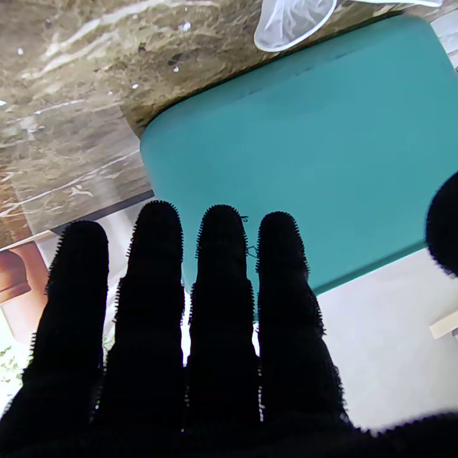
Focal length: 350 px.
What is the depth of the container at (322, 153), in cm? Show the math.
True span ≈ 14.5 cm
Opposite edges: (272, 62), (363, 273)
Apparent span = √((363 − 272)² + (273 − 62)²) = 230 px
Depth = focal length × true span / apparent span = 350 × 14.5 / 230 = 22.1 cm
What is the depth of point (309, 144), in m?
0.220
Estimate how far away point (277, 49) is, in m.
0.150
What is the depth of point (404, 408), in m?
0.628
